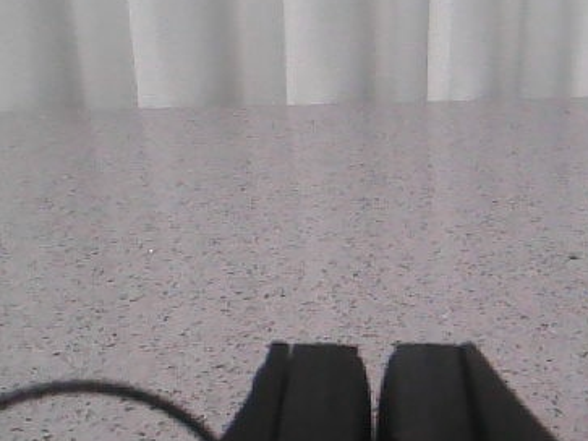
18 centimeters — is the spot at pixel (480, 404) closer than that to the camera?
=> Yep
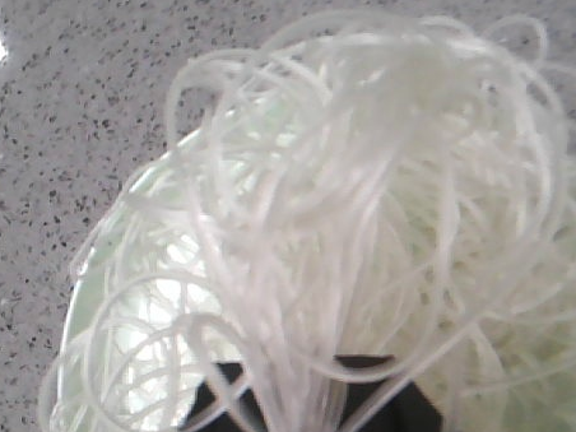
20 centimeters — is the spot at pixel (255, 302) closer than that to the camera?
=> Yep
